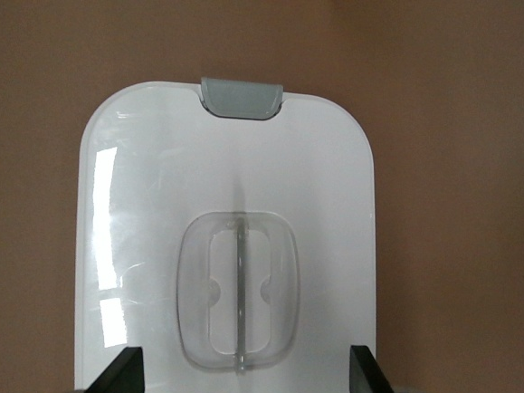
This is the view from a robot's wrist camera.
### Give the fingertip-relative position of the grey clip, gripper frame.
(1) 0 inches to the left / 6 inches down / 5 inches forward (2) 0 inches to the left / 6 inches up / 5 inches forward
2

